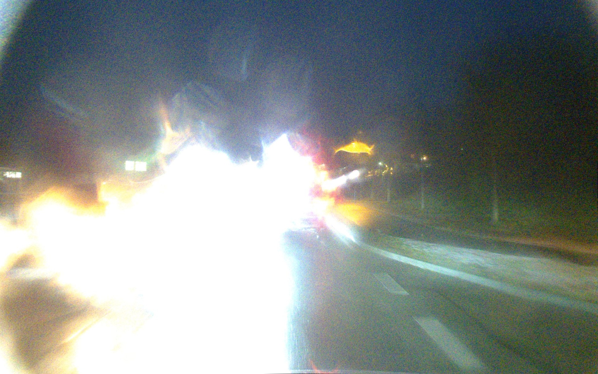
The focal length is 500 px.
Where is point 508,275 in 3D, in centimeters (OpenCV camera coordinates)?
(341, 144, 838)

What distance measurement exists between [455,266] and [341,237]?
623 cm

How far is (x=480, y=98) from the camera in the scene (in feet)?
61.9

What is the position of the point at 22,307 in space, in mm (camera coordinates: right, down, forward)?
(-3372, 1404, 6021)

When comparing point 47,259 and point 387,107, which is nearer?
point 47,259

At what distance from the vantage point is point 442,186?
36.3m

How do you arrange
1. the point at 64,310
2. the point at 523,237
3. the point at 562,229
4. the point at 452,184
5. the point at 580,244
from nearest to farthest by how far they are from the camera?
the point at 64,310 → the point at 580,244 → the point at 523,237 → the point at 562,229 → the point at 452,184

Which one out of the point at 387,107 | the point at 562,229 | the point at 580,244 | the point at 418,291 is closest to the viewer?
the point at 418,291

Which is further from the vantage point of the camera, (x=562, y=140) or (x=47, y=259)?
(x=562, y=140)

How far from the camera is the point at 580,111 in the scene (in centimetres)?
2397

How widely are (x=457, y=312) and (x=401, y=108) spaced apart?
3739 centimetres

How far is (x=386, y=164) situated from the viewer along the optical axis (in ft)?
146

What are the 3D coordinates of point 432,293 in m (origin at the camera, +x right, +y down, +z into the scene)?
(1.85, 1.51, 7.28)

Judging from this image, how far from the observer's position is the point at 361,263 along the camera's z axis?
10.1 meters

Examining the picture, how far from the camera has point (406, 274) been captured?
29.3 feet

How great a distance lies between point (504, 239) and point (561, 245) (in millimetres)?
1435

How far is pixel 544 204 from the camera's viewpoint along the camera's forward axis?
21033 mm

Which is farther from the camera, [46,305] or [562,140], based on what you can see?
[562,140]

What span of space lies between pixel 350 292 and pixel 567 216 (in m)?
14.6

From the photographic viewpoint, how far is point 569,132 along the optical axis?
2617 centimetres

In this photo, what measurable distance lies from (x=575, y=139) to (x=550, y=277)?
62.6 feet

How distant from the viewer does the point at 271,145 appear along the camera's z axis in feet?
42.4

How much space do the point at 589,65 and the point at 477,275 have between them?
24318 mm
